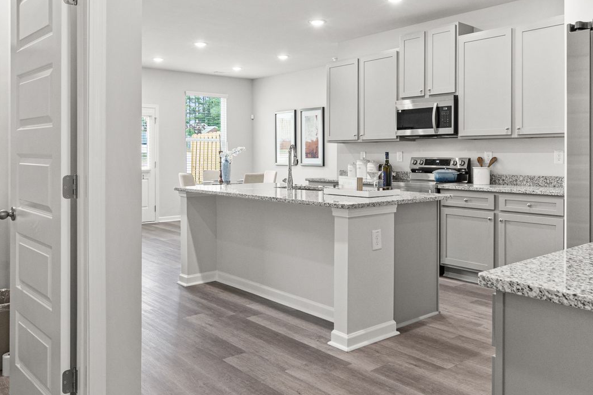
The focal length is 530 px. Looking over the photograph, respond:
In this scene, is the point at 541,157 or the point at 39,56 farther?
the point at 541,157

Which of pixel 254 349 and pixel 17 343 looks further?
pixel 254 349

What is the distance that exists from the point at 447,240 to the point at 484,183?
0.71 metres

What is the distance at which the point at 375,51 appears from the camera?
257 inches

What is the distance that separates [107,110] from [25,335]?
1.09 metres

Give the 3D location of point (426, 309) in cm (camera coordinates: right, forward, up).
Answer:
(94, 384, -80)

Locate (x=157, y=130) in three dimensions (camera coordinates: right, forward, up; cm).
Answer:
(-237, 897, 116)

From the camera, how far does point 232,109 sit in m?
10.0

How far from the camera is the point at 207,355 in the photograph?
10.4 feet

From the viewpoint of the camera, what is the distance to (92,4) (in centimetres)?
180

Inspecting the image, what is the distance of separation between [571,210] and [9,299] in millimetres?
3001

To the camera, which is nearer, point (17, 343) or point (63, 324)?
point (63, 324)

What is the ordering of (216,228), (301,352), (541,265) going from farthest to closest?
(216,228) > (301,352) > (541,265)

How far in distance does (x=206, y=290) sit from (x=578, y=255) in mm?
3678

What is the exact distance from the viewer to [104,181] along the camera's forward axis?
6.22 ft

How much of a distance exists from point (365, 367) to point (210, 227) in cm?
232

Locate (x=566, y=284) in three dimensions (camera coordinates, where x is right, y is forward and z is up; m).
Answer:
(0.52, 1.02, -0.17)

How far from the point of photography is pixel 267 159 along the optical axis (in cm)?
994

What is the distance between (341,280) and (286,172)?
653 centimetres

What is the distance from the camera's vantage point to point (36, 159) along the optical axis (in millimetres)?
2137

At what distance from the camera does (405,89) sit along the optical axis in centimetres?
573

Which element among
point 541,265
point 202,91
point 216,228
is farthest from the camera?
point 202,91

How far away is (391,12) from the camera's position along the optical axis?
18.1 ft
